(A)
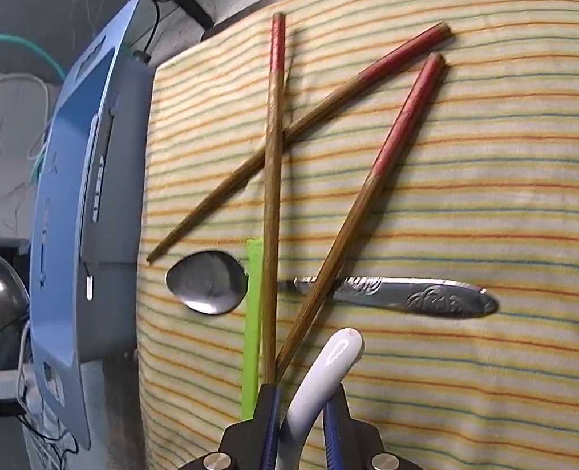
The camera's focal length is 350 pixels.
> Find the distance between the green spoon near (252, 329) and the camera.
154 millimetres
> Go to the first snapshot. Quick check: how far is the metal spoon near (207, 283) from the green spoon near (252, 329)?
45 millimetres
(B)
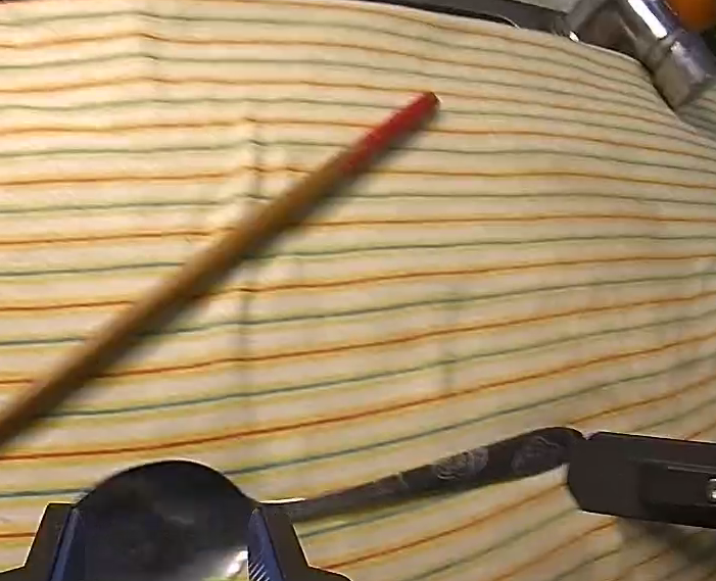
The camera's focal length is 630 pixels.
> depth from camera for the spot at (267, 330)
164 millimetres
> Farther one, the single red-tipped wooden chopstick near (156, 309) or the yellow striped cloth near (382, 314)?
the yellow striped cloth
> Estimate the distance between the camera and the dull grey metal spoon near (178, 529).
133 millimetres
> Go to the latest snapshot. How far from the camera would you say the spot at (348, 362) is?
171 millimetres
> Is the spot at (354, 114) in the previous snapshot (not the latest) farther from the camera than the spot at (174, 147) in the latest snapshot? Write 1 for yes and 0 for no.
0
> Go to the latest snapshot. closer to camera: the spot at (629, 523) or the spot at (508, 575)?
the spot at (508, 575)
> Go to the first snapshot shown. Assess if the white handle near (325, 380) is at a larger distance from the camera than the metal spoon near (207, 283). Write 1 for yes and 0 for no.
0
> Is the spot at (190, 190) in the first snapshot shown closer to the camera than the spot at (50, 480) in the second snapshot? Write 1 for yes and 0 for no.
0
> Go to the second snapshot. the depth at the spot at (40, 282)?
143 millimetres
